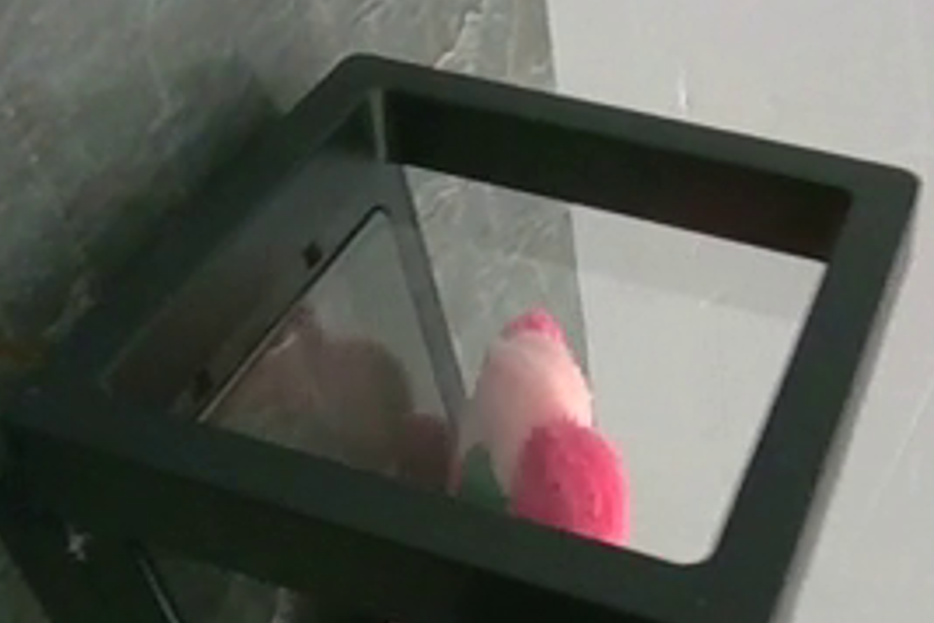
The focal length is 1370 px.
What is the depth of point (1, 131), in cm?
12.4
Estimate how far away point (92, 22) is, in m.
0.13
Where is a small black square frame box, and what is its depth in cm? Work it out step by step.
Position in the image: (292, 530)
Endpoints: (16, 396), (801, 574)
Span in pixels = √((801 - 16)² + (574 - 396)²) = 805 px
Actual span ≈ 7.0 cm
Distance from the camera = focal length · actual span / span in pixels = 1370 · 7.0 / 805 = 11.9 cm
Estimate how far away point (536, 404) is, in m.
0.13
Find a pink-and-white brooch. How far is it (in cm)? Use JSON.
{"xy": [564, 477], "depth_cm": 12.6}
